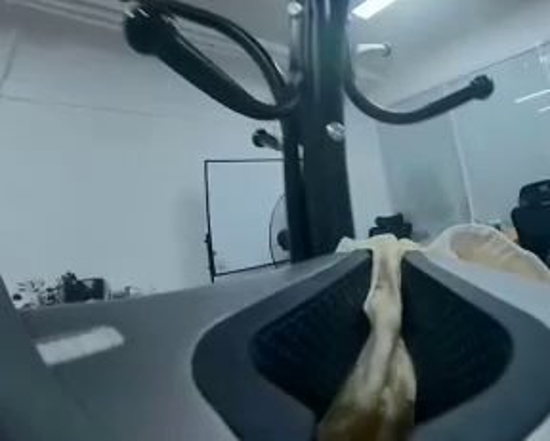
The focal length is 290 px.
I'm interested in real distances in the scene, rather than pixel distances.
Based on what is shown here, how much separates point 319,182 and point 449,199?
297.8 centimetres

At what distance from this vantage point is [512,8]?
1484 mm

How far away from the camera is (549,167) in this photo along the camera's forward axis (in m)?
1.67

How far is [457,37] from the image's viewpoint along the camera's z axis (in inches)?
81.59

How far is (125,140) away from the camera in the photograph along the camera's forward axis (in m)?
2.34

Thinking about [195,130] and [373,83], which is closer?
[195,130]

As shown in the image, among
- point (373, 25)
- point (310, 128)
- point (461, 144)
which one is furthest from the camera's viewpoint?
point (373, 25)

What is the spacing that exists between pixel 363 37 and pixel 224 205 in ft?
8.53

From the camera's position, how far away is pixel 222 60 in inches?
106.29

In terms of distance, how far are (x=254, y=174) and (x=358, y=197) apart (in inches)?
52.86

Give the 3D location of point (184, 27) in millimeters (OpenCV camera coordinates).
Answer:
(-815, -1387, 2007)

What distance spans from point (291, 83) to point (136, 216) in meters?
2.46

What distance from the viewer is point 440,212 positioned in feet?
9.06

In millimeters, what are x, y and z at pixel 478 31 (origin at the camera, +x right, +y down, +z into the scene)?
(1881, -1754, 1863)

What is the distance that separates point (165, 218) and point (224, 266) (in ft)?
1.97

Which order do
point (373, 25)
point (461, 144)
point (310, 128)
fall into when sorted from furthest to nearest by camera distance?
1. point (373, 25)
2. point (461, 144)
3. point (310, 128)

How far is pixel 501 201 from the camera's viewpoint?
2.13 metres

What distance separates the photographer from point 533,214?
4.860ft

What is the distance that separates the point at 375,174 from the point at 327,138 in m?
3.41

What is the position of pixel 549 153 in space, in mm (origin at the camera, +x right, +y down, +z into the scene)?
(2218, -382, 1642)

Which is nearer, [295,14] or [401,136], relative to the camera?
[295,14]

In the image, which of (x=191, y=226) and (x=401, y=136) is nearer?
(x=191, y=226)

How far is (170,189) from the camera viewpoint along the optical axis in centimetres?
252.7
